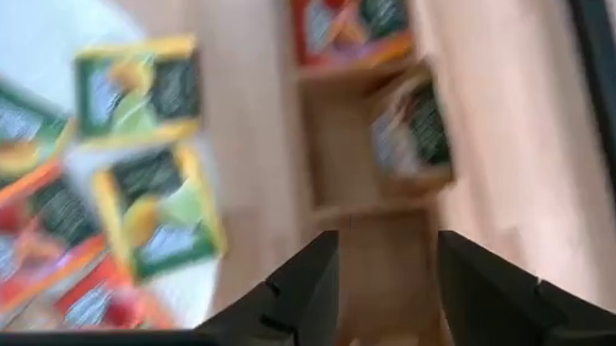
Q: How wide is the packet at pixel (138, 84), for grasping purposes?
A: About 3.0 inches.
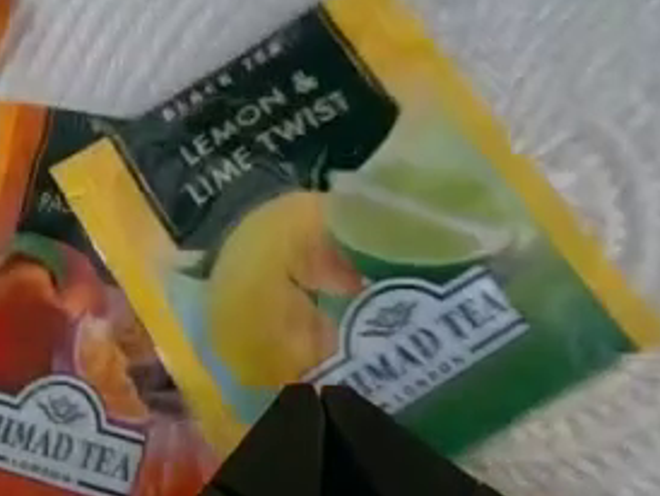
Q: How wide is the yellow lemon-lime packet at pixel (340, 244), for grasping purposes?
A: About 2.5 inches.
